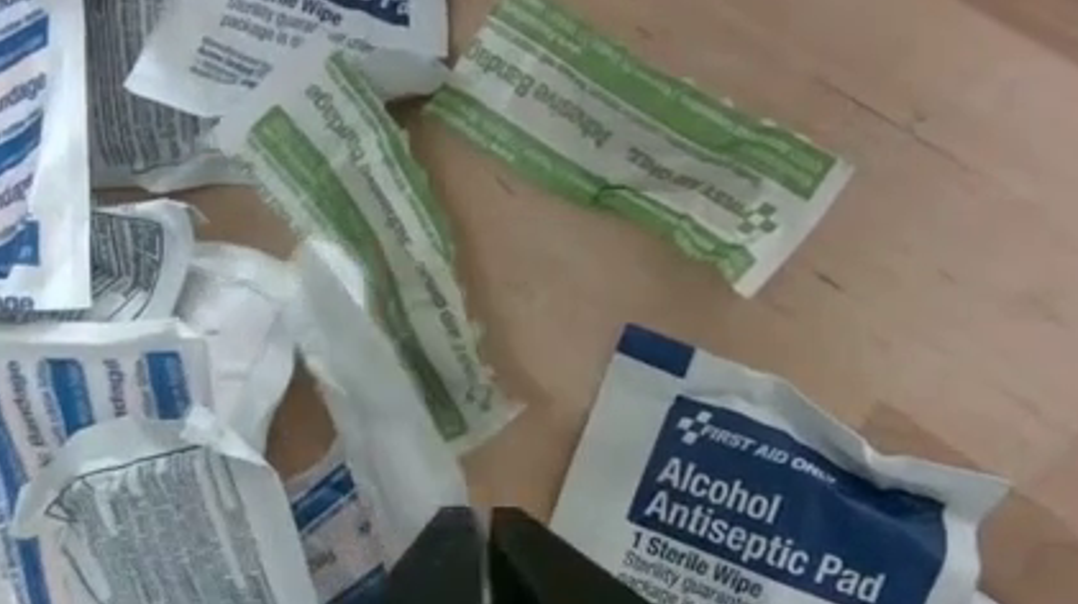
From the camera's viewpoint, on which side of the white packet at (792,538) is the green-striped packet at (605,129) not located: left or right?
Answer:
right
Which way would a fan aimed from the green-striped packet at (605,129) at the white packet at (792,538) push the air, left or right as seen by the camera?
Answer:
right
